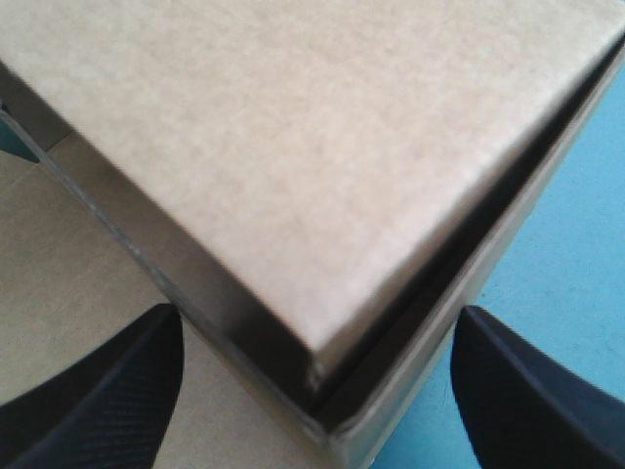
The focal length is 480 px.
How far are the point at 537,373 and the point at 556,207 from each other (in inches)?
9.18

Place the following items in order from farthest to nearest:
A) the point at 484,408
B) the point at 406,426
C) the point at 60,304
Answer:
the point at 60,304 → the point at 406,426 → the point at 484,408

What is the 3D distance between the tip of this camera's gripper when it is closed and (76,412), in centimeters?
6.2

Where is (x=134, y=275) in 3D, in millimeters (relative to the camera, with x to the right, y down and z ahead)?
(-108, 38, 294)

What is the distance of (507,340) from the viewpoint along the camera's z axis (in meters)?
0.100

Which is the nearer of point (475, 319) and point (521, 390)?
point (521, 390)

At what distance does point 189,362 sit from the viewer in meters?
0.268

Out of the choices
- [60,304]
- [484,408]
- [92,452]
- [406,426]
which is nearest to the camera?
[92,452]

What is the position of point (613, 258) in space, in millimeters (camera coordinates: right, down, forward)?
(172, 27, 277)

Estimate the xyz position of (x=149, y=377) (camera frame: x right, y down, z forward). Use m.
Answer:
(-0.033, 0.034, 0.100)

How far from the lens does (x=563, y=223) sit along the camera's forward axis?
11.34 inches

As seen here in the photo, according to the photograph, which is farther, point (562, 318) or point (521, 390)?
point (562, 318)

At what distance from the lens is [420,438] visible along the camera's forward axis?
0.246 meters

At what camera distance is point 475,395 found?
0.107m

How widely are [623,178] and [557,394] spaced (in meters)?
0.268

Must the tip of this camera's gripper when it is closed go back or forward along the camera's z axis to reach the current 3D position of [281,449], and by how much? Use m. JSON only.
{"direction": "forward", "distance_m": 0.124}

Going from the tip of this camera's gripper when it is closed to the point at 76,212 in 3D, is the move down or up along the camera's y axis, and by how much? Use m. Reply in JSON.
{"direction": "up", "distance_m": 0.032}

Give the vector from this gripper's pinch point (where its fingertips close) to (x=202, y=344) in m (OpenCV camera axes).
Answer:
(-0.063, 0.042, 0.150)

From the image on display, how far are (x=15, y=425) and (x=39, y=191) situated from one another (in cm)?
29.3

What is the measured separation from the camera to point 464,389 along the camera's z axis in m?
0.114

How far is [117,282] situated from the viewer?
11.54 inches

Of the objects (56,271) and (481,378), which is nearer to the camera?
(481,378)

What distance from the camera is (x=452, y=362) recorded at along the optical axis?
0.403ft

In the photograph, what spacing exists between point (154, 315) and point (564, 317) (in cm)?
23.6

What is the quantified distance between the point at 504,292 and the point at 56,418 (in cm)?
25.0

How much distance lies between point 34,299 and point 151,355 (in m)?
0.234

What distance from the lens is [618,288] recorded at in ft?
0.885
